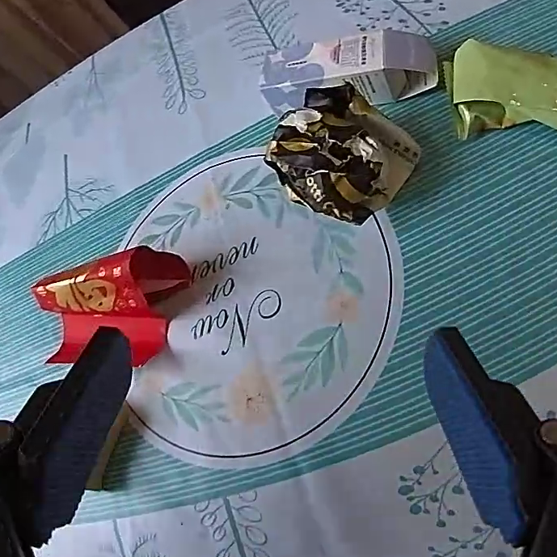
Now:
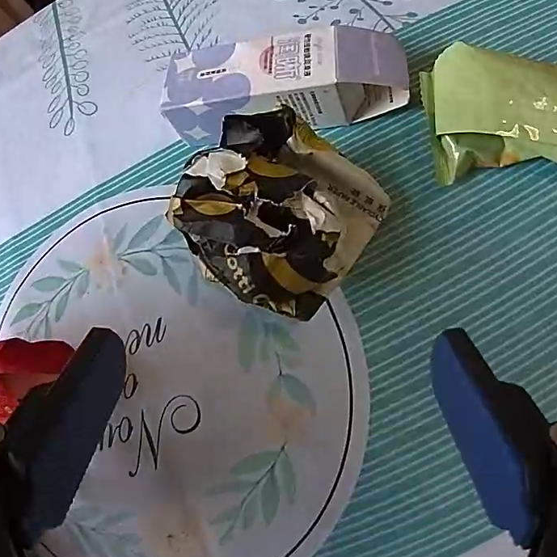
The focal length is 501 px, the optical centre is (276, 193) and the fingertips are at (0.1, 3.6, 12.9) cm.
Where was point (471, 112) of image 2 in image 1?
[478, 87]
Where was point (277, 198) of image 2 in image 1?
[341, 140]
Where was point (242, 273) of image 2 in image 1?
[317, 187]
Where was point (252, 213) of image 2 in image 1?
[324, 149]
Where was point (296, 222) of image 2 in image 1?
[353, 155]
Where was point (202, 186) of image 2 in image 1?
[290, 132]
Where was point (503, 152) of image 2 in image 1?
[504, 116]
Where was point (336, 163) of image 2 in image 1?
[382, 122]
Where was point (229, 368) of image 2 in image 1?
[304, 269]
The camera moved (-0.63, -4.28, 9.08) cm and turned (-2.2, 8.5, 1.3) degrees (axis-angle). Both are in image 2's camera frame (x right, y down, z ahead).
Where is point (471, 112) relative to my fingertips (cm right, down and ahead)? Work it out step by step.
Match in image 1: (478, 87)
Lens distortion: too large to triangulate
Depth by eye: about 20.4 cm
Right of the camera: about 8.5 cm
Down from the camera: about -3.5 cm
Offset = (right, down, depth) - fingertips = (8.5, -3.5, 20.4) - (0.1, 3.6, 12.9) = (8.4, -7.1, 7.5) cm
If I closed now, would that point be between the fingertips? no
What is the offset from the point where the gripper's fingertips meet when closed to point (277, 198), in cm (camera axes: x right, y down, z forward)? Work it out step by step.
Match in image 1: (341, 140)
Lens distortion: small
With the camera's turn undone = (341, 140) rotated by (2.2, -8.5, -1.3) degrees = (265, 120)
Parallax in y = 120 - 198 = -78 px
Pixels from centre = 120 - 193 = -73 px
Depth = (focal length * move down - pixels from centre * move ahead) / parallax = (501 * (-4.28) - (-73) * 9.08) / (-78) = (-2144.28 - (-662.84)) / (-78) = -1481.44 / (-78) = 19.0 cm
Right of the camera = (x - centre x) * depth / focal length = (277 - 276) * 19.0 / 501 = 0.0 cm
Down from the camera = (y - centre y) * depth / focal length = (198 - 193) * 19.0 / 501 = 0.2 cm
Offset = (right, down, depth) - fingertips = (0.0, 0.2, 19.0) - (0.1, 3.6, 12.9) = (-0.1, -3.4, 6.1) cm
If I closed now, would that point be between the fingertips? no
